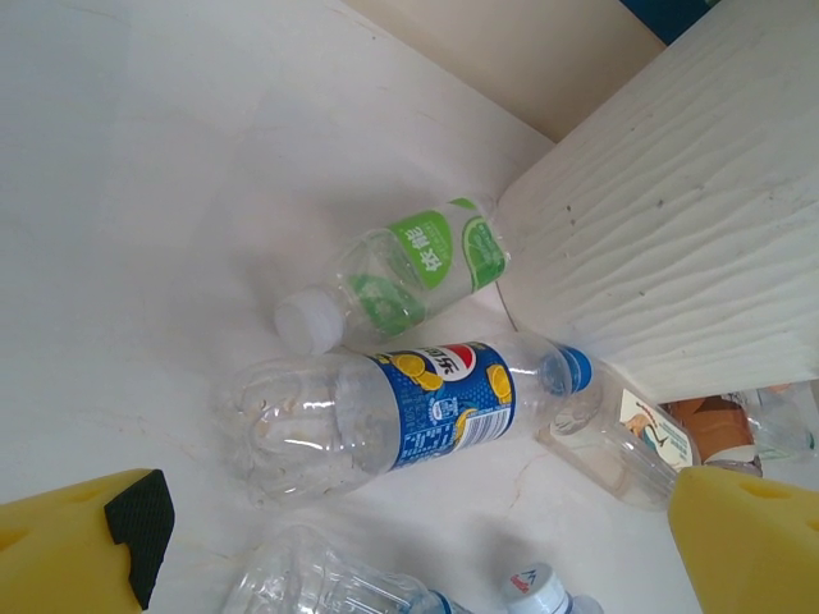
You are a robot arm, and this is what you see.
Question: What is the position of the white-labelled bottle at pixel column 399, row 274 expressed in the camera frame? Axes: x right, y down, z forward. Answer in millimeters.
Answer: (-5, -16, 254)

